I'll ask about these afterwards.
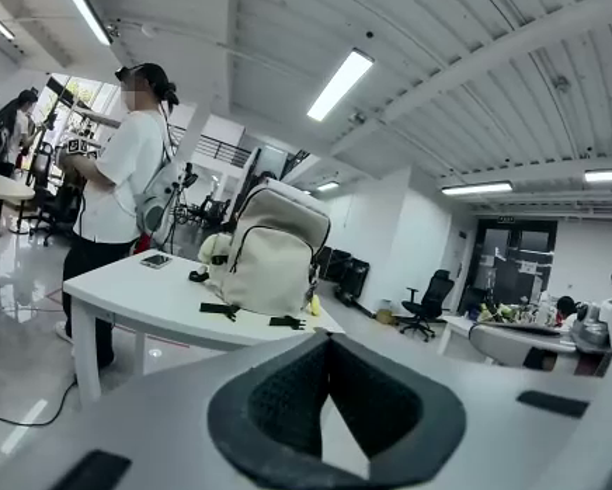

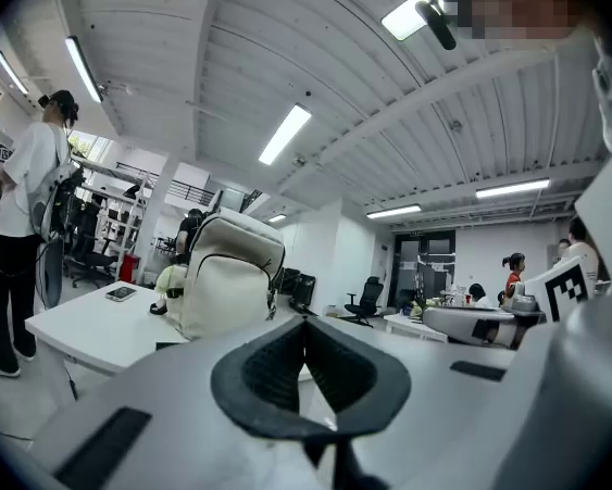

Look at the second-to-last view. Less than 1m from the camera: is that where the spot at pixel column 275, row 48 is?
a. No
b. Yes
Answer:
a. No
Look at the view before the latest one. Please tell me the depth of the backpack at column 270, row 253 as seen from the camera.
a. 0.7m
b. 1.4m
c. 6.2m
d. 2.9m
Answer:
a. 0.7m
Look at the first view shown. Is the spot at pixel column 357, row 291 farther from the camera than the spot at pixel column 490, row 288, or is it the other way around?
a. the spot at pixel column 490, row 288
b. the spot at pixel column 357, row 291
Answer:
b. the spot at pixel column 357, row 291
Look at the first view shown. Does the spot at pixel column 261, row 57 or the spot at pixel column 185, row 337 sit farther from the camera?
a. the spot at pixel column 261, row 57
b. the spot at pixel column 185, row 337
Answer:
a. the spot at pixel column 261, row 57
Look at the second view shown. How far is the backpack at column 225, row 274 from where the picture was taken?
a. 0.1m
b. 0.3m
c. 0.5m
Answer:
c. 0.5m
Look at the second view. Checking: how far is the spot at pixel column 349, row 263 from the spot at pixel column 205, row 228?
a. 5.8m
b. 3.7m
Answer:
b. 3.7m
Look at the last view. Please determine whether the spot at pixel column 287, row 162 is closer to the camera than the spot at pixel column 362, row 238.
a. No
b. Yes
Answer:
b. Yes
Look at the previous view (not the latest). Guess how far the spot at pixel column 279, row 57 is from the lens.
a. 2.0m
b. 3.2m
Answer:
a. 2.0m
